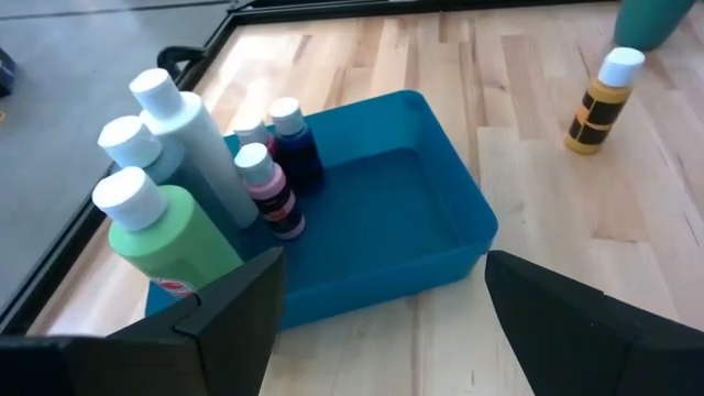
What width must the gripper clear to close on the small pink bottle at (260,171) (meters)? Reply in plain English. Around 0.030 m, I'd say.
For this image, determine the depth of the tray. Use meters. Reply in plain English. Roughly 0.329 m.
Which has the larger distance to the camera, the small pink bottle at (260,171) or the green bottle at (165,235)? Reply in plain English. That would be the small pink bottle.
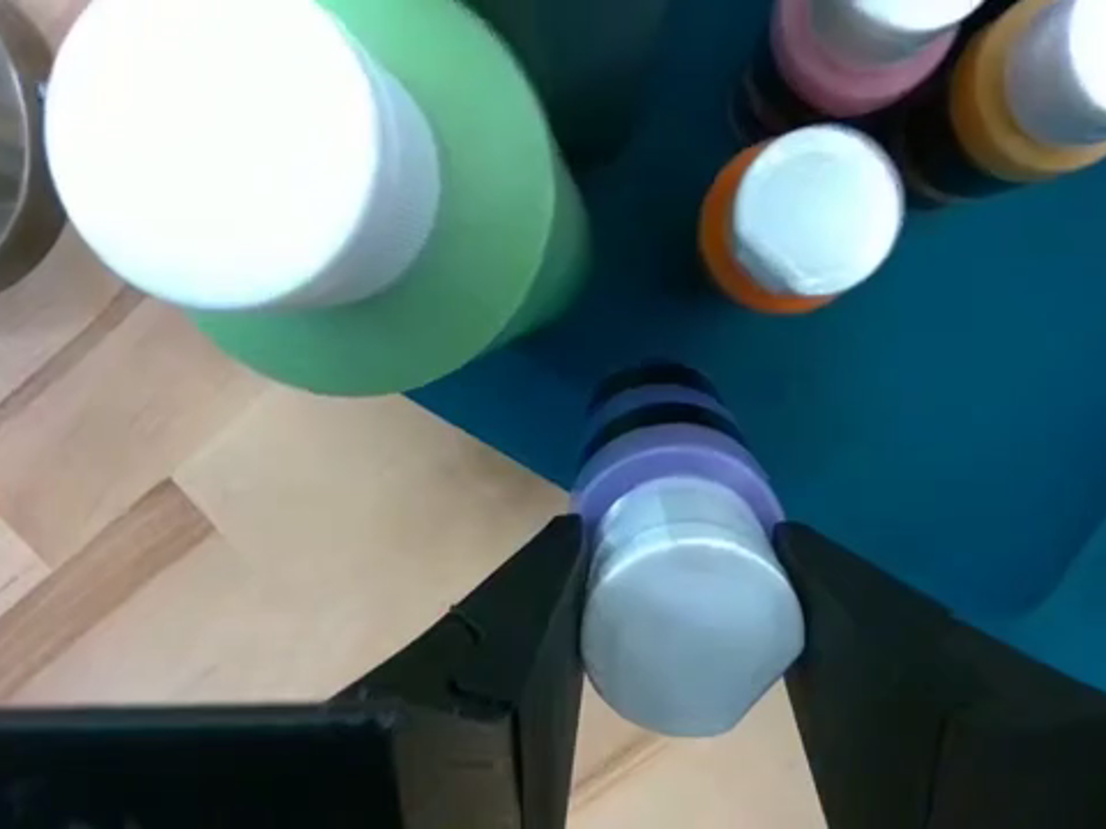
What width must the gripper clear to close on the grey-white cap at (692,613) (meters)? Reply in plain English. Around 0.025 m, I'd say.
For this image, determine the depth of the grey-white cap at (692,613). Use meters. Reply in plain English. Roughly 0.086 m.
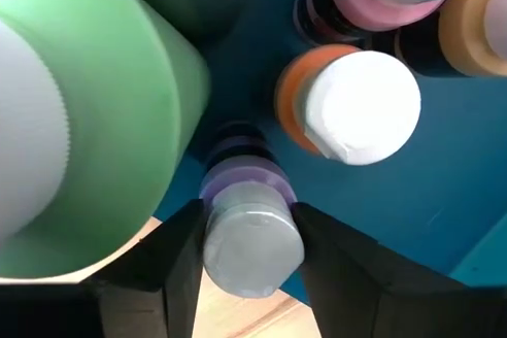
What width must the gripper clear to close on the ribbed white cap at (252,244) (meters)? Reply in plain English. Around 0.025 m, I'd say.
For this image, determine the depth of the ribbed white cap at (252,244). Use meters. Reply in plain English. Roughly 0.086 m.
